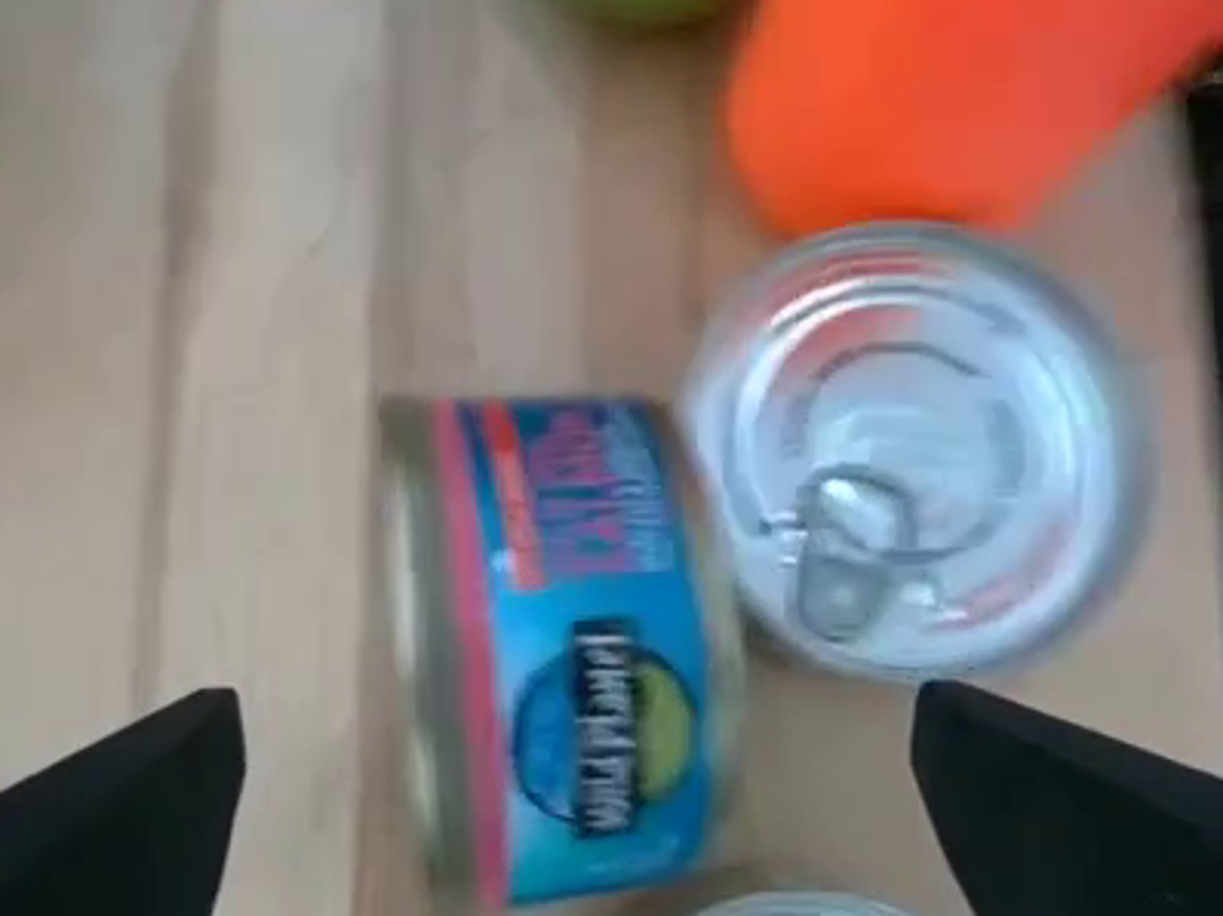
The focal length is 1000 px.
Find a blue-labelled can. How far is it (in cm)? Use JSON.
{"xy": [570, 690], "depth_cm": 14.2}
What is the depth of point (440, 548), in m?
0.14
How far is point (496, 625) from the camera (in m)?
0.14
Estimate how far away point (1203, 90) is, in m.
0.23
